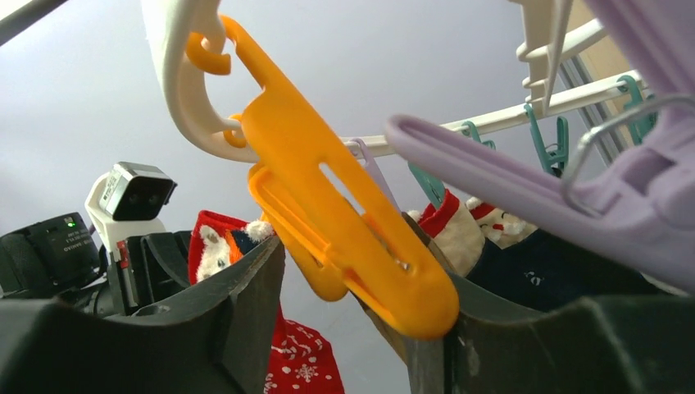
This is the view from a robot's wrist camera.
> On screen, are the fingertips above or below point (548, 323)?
above
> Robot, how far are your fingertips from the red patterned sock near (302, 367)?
approx 12.3 cm
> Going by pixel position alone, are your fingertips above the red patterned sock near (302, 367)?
yes
